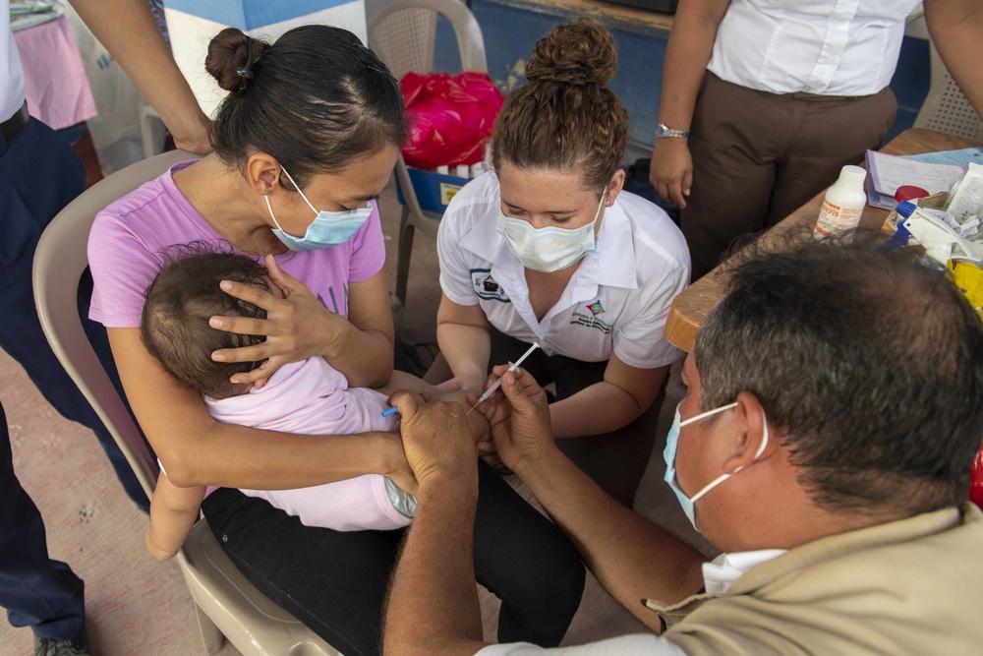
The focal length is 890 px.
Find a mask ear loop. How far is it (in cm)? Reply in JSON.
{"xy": [739, 468], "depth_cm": 75.1}
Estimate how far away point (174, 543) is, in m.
1.046
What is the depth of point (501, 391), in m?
1.135
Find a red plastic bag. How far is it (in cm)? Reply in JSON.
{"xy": [448, 117], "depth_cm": 169.3}
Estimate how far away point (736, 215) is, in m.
1.556
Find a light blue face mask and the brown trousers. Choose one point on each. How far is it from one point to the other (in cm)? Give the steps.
Light blue face mask: pixel (672, 454), depth: about 86.2 cm
Brown trousers: pixel (769, 157), depth: about 148.0 cm
Difference across the image: about 49.4 cm
Depth difference = 148.0 - 86.2 = 61.8 cm
Total distance = sqrt(difference across the image^2 + depth difference^2) = sqrt(49.4^2 + 61.8^2) = 79.1 cm
